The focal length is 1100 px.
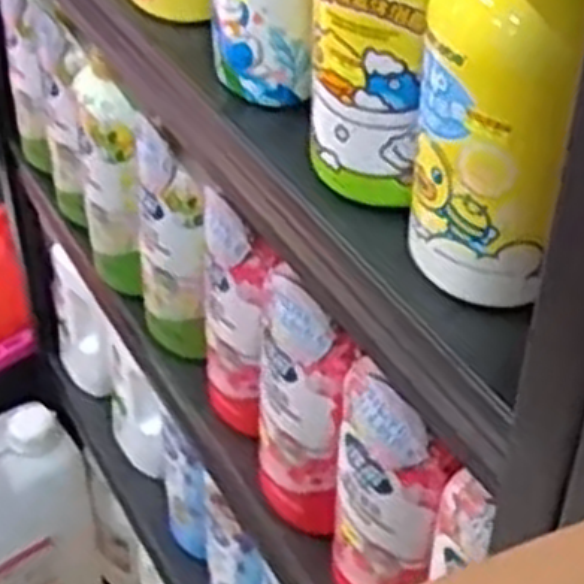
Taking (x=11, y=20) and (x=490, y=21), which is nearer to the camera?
(x=490, y=21)

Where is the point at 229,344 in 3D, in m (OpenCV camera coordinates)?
(-0.049, 0.040, 0.891)

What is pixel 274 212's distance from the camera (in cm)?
73.6

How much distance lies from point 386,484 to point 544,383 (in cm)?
27.4

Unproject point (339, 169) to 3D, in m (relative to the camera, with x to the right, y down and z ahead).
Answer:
(0.026, -0.068, 0.604)

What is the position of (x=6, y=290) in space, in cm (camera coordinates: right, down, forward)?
(-38.7, -0.5, 155.2)

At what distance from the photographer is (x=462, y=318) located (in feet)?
1.800

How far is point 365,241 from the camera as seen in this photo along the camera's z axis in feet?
1.999

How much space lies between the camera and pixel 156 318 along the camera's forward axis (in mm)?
1006

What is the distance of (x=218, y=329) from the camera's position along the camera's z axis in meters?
0.898

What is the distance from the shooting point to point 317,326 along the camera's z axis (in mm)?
734

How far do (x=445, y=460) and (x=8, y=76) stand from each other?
2.416 feet

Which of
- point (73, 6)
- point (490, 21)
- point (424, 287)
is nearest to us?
point (490, 21)

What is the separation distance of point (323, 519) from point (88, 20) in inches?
18.14

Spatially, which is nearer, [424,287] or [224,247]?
[424,287]

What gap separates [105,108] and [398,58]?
46.5cm

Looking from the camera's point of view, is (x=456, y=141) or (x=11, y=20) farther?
(x=11, y=20)

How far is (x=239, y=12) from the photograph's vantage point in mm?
659

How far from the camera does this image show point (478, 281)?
53.1 centimetres

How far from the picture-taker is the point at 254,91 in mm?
684

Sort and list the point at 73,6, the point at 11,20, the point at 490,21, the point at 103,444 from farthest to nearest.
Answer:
the point at 103,444 → the point at 11,20 → the point at 73,6 → the point at 490,21

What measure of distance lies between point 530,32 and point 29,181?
0.938m

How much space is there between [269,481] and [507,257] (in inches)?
16.14
